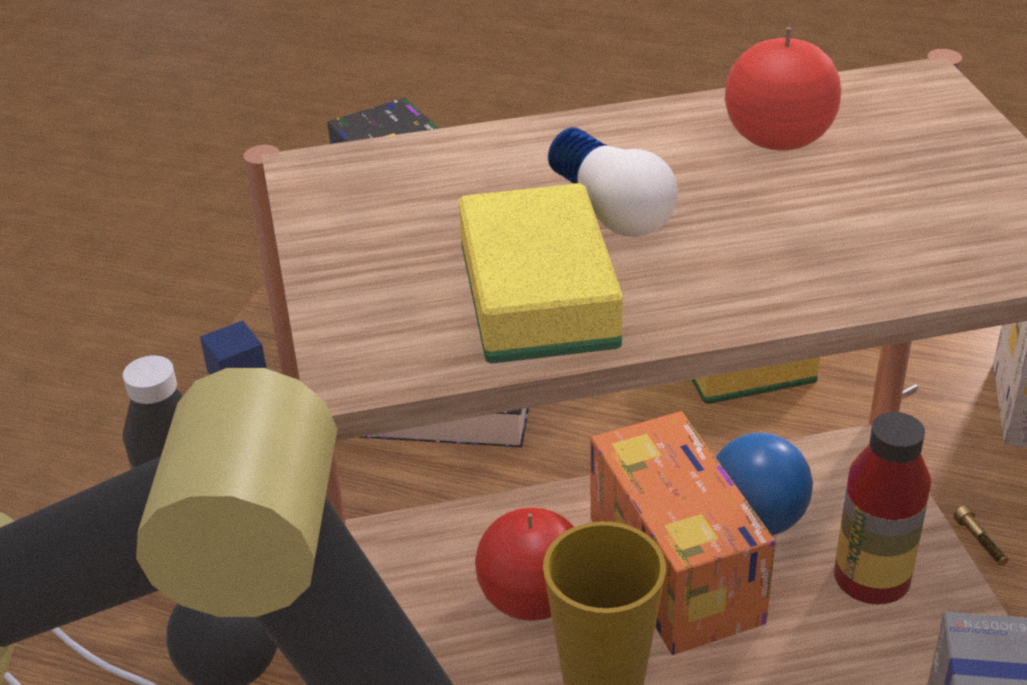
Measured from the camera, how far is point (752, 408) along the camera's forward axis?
1.060 metres

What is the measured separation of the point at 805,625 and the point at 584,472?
0.202 metres

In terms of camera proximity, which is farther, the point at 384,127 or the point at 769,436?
the point at 384,127

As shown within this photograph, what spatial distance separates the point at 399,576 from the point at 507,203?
1.085 feet

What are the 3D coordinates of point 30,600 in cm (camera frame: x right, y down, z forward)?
(-19.1, 10.2, 57.2)

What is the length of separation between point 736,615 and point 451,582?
0.595 feet

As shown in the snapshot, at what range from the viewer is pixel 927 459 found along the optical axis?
39.83 inches

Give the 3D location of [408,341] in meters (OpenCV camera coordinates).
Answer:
(-0.047, -0.001, 0.651)

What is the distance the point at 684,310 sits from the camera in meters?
0.662

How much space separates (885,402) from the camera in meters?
0.999

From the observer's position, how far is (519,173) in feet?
2.489

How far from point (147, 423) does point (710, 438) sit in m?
0.398

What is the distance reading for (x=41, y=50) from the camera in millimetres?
3333

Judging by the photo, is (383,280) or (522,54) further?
(522,54)

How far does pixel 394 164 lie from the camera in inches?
30.33

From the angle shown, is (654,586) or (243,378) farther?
(654,586)

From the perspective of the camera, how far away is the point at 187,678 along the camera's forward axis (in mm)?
848
